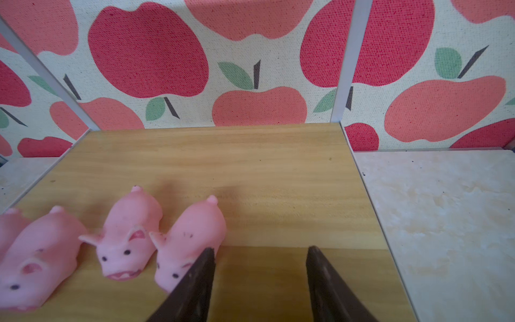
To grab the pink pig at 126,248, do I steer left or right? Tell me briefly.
With the gripper as reference, the pink pig at 126,248 sits to the left.

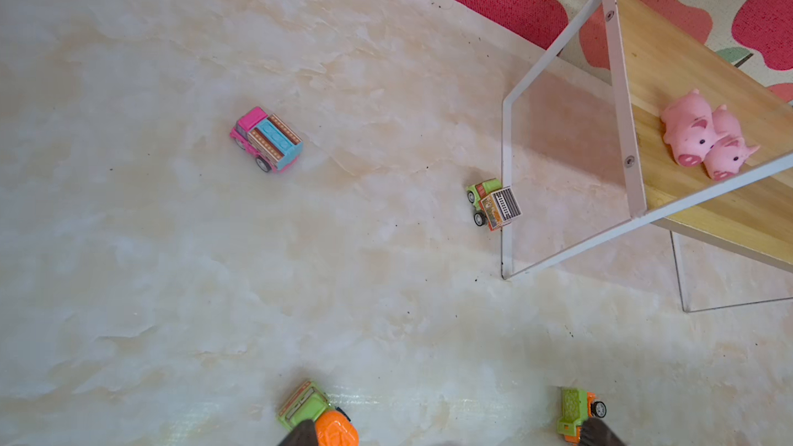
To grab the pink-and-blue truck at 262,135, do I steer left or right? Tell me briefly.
With the gripper as reference, the pink-and-blue truck at 262,135 sits to the left.

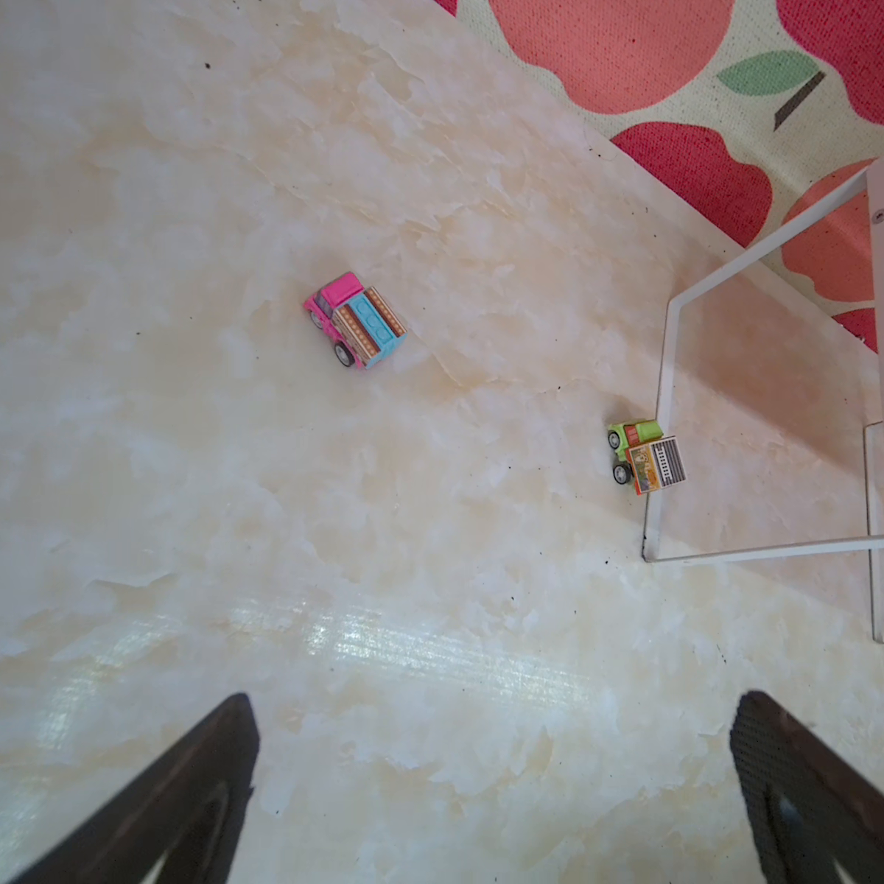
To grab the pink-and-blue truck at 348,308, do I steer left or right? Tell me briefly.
With the gripper as reference, the pink-and-blue truck at 348,308 sits to the left.

